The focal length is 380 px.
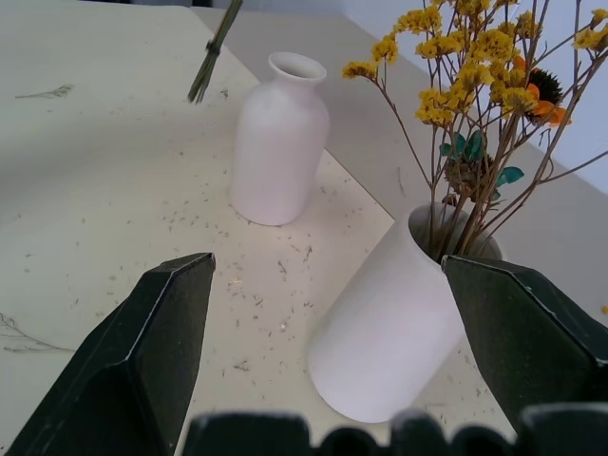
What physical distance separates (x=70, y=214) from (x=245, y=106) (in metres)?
0.17

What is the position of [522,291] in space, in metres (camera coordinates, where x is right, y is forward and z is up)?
(0.043, 0.072, -0.012)

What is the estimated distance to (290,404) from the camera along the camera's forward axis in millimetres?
247

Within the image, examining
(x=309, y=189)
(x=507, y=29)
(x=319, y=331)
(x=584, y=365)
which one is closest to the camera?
(x=584, y=365)

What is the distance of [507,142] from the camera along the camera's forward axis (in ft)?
0.54

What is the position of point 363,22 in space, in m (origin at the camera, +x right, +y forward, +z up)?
(0.140, 0.820, 0.450)

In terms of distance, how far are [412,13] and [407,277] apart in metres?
0.13

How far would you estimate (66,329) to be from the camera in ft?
0.80

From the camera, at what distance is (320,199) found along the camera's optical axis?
1.341 feet

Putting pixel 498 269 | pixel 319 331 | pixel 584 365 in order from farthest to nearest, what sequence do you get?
pixel 319 331 → pixel 498 269 → pixel 584 365

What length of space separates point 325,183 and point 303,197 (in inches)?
3.55

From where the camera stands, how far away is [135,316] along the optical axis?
65 mm

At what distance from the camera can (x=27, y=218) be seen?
296 mm

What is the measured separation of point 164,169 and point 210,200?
61 mm

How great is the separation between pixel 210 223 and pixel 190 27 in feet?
1.58

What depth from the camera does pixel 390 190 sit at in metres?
0.45

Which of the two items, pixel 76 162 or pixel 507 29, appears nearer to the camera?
pixel 507 29

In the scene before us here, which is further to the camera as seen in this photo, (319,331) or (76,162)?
(76,162)

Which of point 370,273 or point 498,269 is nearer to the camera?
point 498,269

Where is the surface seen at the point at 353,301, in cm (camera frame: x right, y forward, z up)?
(3.2, 21.9, -4.4)

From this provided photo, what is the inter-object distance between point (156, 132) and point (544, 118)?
0.38 metres

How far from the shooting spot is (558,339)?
63 millimetres

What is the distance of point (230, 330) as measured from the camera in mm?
274
